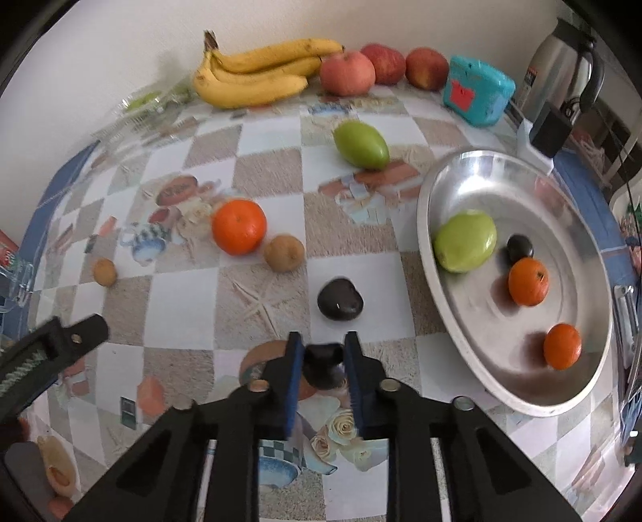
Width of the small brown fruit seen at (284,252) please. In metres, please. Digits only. 0.025
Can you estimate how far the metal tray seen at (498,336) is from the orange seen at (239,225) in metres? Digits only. 0.200
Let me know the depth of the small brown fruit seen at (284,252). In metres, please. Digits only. 0.156
